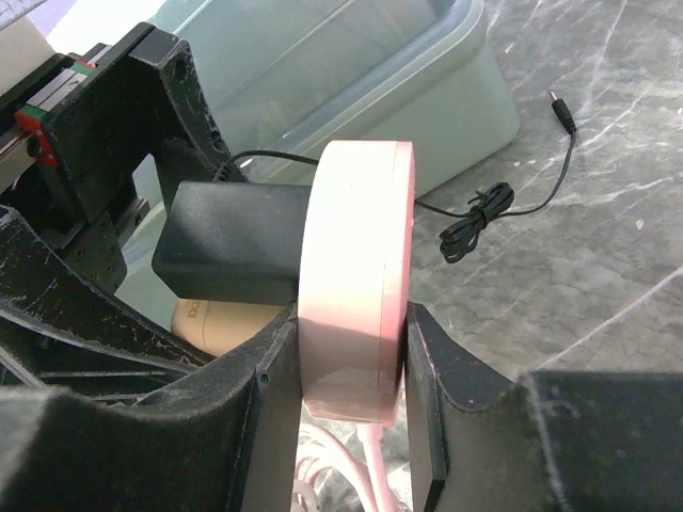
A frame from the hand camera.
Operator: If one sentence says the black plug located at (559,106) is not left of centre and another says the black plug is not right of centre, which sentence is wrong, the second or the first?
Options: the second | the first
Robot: the second
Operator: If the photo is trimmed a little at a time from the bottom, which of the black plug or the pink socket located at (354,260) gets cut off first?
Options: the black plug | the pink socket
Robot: the pink socket
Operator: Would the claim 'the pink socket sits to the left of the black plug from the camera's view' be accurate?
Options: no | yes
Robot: yes
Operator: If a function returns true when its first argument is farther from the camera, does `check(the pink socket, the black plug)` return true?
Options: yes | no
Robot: no
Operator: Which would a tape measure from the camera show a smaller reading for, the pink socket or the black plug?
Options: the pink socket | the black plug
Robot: the pink socket
